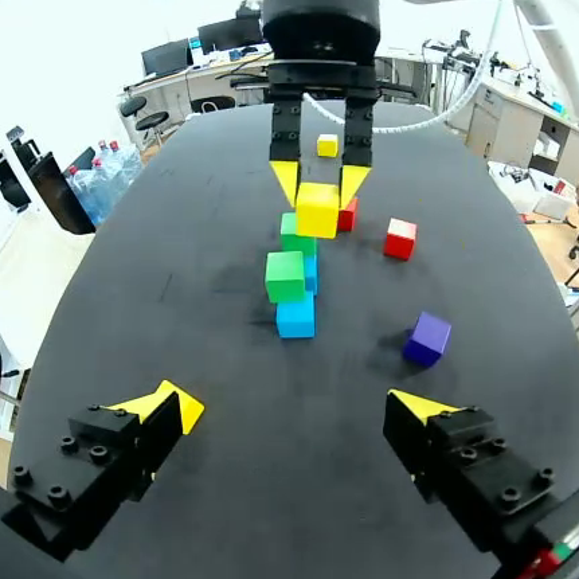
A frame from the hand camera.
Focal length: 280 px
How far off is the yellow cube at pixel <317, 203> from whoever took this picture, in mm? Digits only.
193
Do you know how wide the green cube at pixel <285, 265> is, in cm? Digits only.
3.0
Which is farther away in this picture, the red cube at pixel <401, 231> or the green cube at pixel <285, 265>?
red cube
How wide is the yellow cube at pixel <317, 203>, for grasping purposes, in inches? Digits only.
1.2
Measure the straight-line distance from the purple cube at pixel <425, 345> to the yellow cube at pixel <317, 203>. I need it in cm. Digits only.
13.7
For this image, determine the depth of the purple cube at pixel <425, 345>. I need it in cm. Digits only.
19.9
